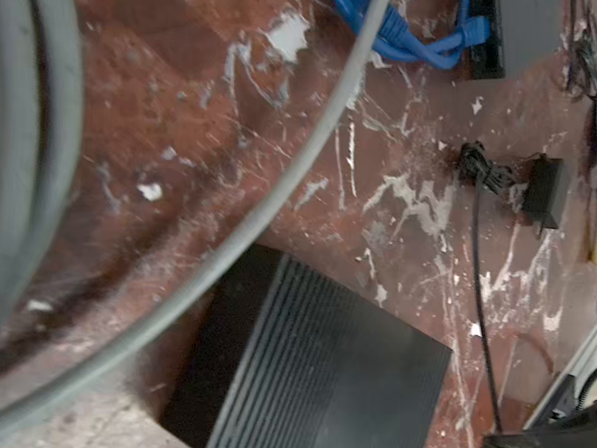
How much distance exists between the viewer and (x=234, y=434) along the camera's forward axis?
14.4 centimetres

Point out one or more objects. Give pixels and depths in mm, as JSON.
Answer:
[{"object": "switch", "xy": [317, 373], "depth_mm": 167}, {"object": "small adapter", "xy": [541, 192], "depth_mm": 337}]

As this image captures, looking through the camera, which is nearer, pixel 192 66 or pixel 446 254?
pixel 192 66

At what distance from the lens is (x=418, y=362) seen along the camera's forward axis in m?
0.212

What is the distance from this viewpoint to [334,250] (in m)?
0.204

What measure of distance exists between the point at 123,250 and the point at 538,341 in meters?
0.419

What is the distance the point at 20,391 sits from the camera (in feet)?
0.437

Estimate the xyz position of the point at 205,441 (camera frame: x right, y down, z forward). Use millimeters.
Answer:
(-28, 64, 140)

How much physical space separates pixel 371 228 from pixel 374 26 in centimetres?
8.9

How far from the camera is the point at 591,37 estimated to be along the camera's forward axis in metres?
0.399

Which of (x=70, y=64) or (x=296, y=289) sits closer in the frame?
(x=70, y=64)

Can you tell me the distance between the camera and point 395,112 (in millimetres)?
225

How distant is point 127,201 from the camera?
0.484ft

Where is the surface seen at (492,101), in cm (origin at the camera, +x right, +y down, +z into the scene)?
(13.9, -8.2, 29.3)

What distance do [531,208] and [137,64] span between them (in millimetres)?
312

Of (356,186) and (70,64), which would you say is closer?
(70,64)

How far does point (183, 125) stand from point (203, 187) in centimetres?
2.0

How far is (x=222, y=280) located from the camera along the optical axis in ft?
0.550
